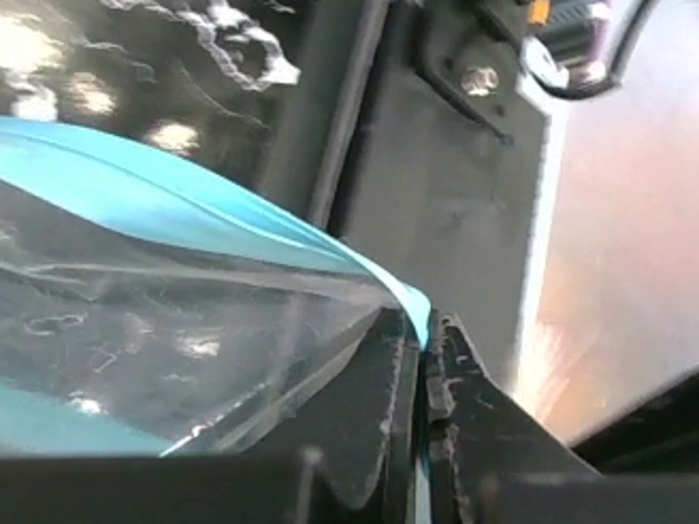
Between the spot at pixel [467, 192] and the spot at pixel [529, 465], the one closer to the camera is the spot at pixel [529, 465].
The range from the camera to the spot at pixel [676, 135] is 55.4 centimetres.
Of the spot at pixel [691, 141] and the spot at pixel [342, 441], the camera is farther from the spot at pixel [691, 141].
Seen from the camera, the spot at pixel [235, 28] lies at a depth of 29.6 centimetres.
